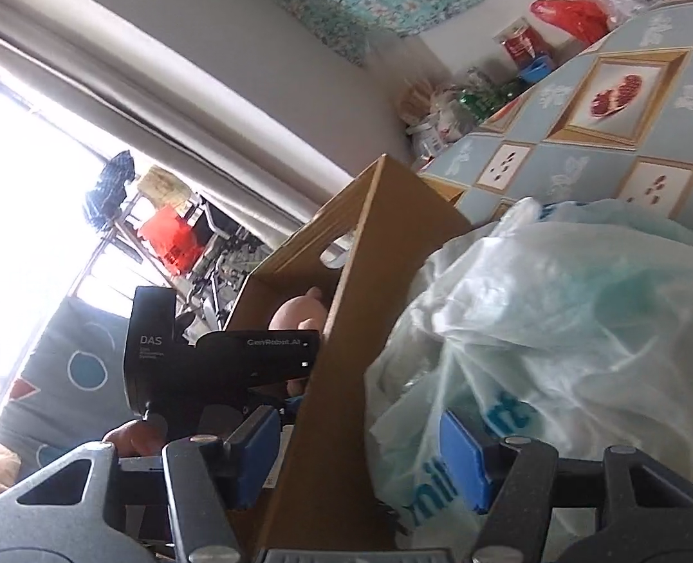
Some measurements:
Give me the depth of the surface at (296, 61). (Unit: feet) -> 5.8
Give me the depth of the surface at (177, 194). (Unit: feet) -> 9.1
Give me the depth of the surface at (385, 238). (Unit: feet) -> 1.3
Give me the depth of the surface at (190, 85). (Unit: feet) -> 5.1
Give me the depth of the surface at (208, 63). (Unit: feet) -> 5.0
